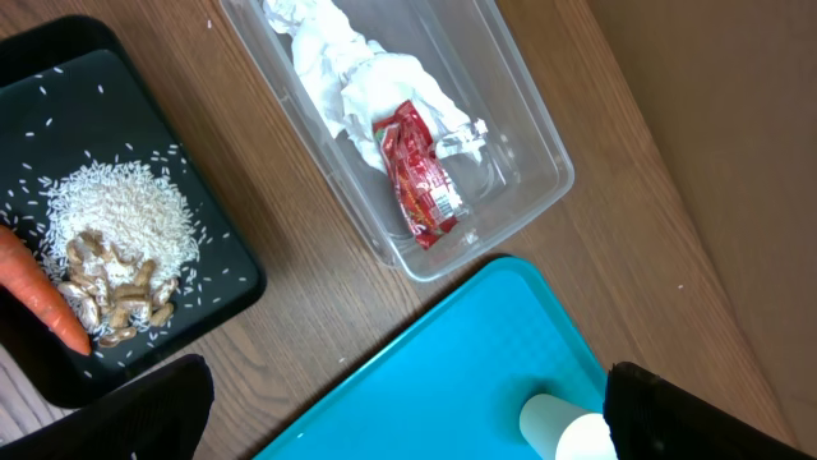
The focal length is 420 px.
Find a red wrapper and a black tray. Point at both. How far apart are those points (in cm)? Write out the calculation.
Red wrapper: pixel (429, 199), depth ≈ 39.7 cm
Black tray: pixel (109, 116), depth ≈ 35.8 cm
Difference across the image ≈ 29.0 cm
Depth difference = 39.7 − 35.8 = 3.9 cm
Total distance = √(difference across the image² + depth difference²) = √(29.0² + 3.9²) = 29.3 cm
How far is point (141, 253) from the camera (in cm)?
35.6
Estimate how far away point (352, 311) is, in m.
0.421
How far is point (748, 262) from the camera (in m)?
0.512
